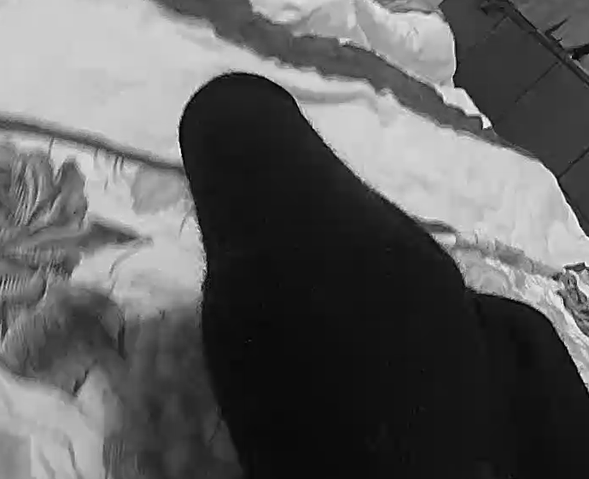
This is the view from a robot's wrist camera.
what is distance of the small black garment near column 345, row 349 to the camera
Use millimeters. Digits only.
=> 104
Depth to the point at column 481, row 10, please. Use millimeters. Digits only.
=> 2080
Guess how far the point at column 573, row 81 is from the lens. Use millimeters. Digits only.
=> 1681
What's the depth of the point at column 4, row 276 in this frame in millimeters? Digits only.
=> 170
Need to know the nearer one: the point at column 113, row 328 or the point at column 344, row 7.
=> point at column 113, row 328
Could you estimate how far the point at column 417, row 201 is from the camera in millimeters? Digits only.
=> 410
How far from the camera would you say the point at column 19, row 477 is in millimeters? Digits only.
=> 125
